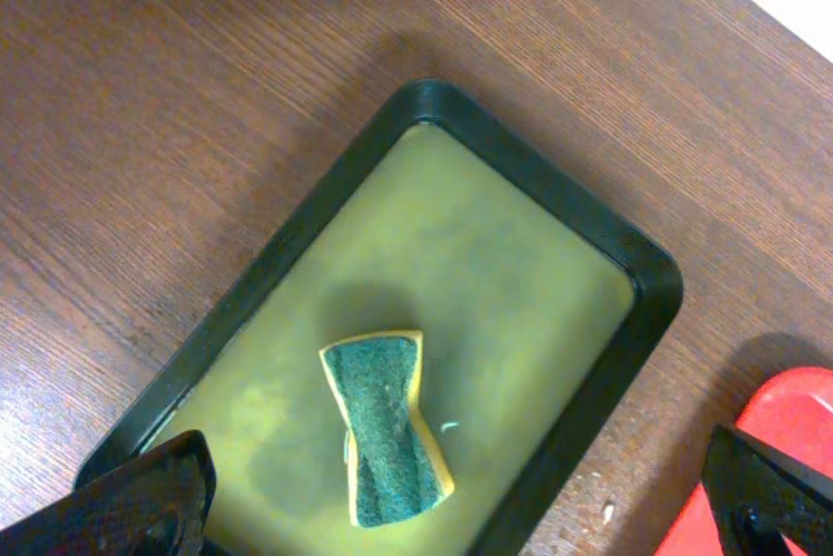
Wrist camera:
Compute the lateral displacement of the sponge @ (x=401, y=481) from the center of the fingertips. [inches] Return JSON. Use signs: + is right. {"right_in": -1.2}
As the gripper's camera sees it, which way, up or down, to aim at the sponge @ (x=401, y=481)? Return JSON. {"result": "down"}
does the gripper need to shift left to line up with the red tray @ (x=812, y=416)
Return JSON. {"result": false}
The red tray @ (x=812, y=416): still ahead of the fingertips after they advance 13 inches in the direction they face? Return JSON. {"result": false}
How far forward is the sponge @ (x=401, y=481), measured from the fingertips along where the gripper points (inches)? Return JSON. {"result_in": 4.3}
